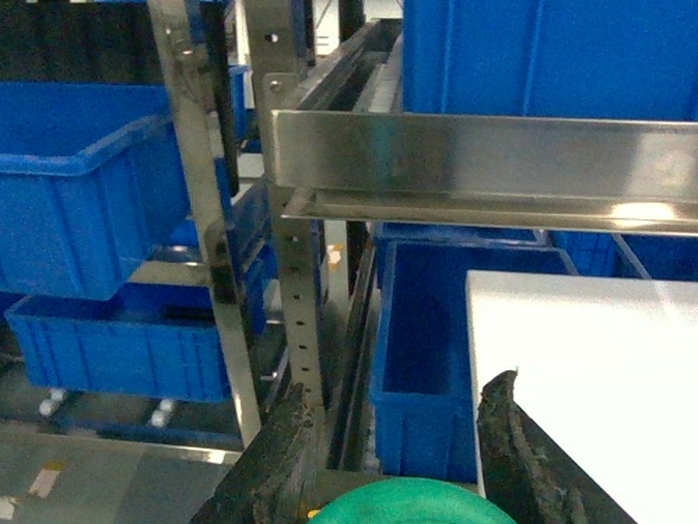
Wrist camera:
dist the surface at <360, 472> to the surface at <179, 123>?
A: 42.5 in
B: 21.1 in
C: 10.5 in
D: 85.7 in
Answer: B
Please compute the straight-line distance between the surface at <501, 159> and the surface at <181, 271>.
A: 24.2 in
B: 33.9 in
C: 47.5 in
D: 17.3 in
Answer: D
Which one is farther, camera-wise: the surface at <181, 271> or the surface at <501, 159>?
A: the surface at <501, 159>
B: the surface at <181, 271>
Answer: B
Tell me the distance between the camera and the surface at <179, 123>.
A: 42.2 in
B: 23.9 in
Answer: B
